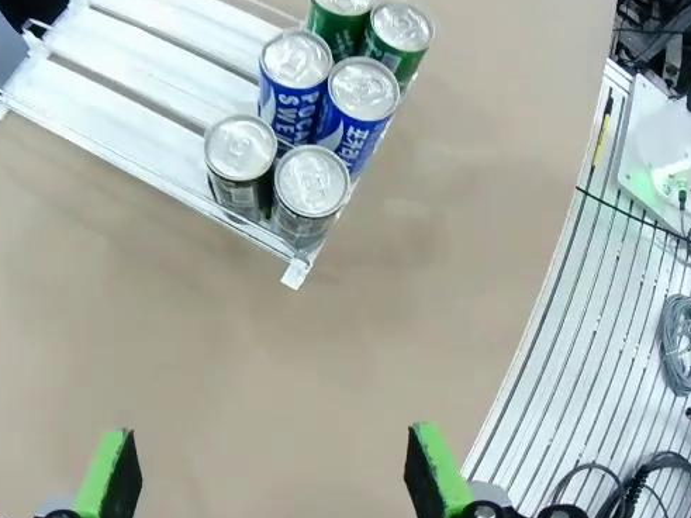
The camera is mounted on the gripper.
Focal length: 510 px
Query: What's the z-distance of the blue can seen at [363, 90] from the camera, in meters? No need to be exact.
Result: about 0.34 metres
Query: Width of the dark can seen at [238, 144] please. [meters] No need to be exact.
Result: about 0.04 metres
